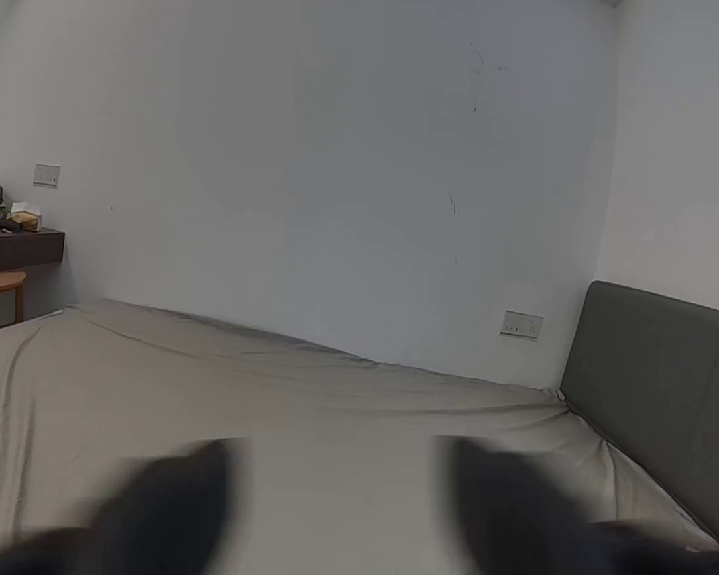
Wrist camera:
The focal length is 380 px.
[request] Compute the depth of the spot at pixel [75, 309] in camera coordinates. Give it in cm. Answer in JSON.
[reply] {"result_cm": 118.5}
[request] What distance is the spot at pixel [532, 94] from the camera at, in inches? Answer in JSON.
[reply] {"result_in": 52.6}
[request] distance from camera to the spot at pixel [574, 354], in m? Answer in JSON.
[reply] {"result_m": 1.410}
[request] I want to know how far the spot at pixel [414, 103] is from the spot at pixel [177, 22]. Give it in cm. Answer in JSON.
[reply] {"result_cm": 108.9}
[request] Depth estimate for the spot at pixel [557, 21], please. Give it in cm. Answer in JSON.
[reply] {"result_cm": 128.5}
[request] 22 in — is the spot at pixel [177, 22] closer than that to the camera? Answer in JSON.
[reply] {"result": false}
